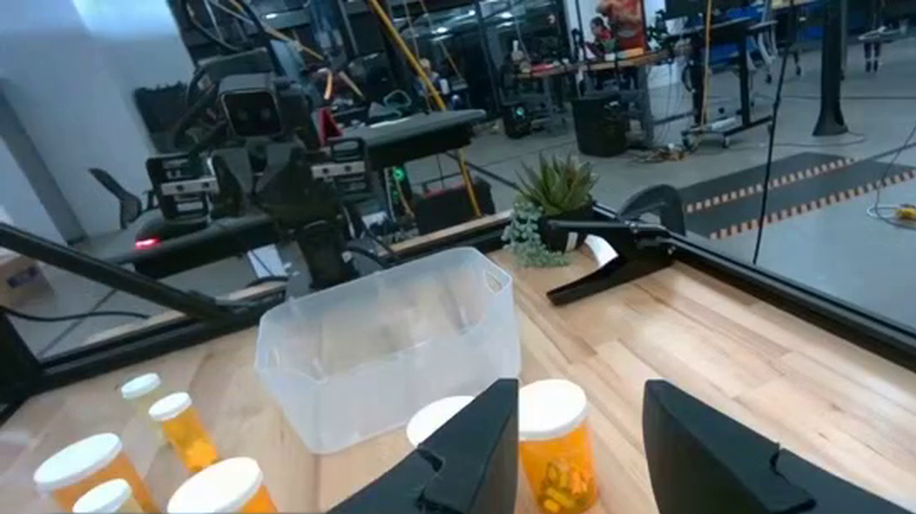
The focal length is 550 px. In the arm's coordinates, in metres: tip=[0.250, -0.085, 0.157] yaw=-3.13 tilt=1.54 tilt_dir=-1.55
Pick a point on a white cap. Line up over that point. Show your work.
White cap: pixel (91, 454)
Going straight down, the gripper lands: below the picture
Offset right in the picture ≈ -0.323 m
Offset up in the picture ≈ 0.189 m
Picture right, in the arm's axes = (cos(yaw), sin(yaw)) = (cos(-3.13), sin(-3.13)) = (-1.000, -0.012)
Picture up, in the arm's axes = (-sin(yaw), cos(yaw)) = (0.012, -1.000)
Move = offset right × picture right + offset up × picture up = -0.323 × (-1.000, -0.012) + 0.189 × (0.012, -1.000) = (0.325, -0.185) m
Goal = tip + move = (0.250, -0.085) + (0.325, -0.185) = (0.575, -0.270) m
Length of the move = √(0.325² + (-0.185)²) = 0.374 m
Lined up before moving (within 0.02 m)? 0.374 ≥ 0.02, so no
